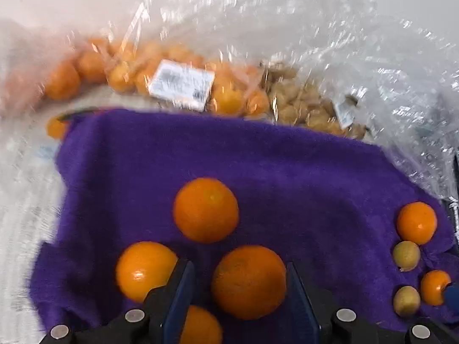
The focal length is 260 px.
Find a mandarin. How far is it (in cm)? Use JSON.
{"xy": [248, 282], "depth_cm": 13.2}
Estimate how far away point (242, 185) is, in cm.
20.3
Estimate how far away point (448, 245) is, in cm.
20.7
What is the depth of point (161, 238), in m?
0.16
